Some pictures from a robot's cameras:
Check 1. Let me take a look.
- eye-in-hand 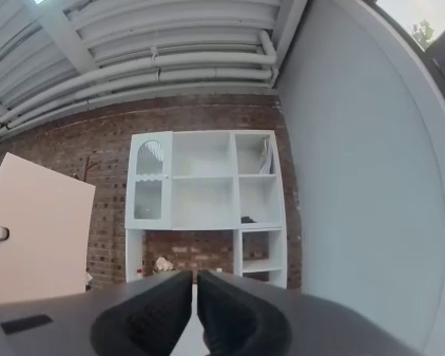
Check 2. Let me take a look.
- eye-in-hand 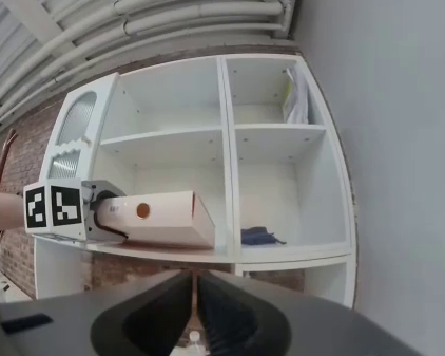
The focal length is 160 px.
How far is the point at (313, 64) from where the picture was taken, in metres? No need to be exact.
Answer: About 0.9 m
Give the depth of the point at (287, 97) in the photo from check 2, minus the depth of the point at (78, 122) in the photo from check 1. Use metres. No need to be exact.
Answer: -0.8 m
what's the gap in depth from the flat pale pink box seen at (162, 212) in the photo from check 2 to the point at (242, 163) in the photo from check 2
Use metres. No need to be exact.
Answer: About 0.4 m
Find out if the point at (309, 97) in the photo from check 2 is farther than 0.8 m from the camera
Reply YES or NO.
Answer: NO
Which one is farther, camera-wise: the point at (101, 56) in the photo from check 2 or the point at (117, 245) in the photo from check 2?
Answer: The point at (101, 56) in the photo from check 2
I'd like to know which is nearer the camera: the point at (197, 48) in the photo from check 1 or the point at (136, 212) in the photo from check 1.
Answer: The point at (136, 212) in the photo from check 1
